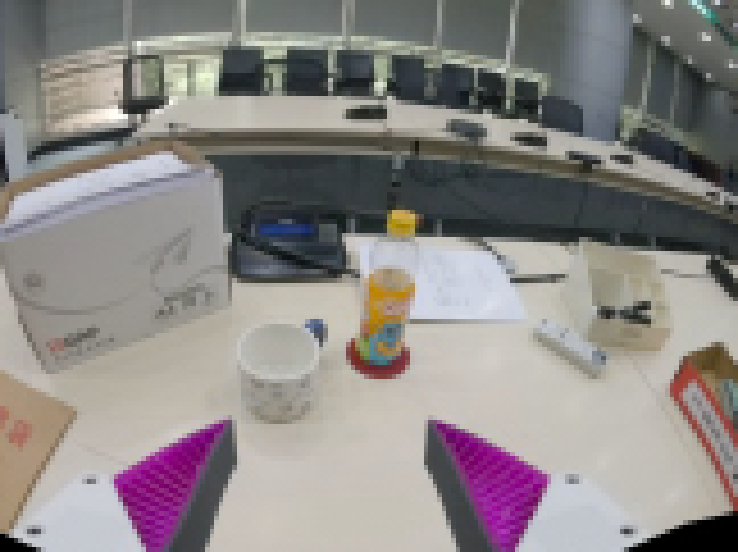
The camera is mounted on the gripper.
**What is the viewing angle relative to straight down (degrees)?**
57°.

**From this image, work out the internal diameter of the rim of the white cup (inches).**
3 inches.

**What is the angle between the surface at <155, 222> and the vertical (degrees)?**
1°.

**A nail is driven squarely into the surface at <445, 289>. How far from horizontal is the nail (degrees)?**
88°.

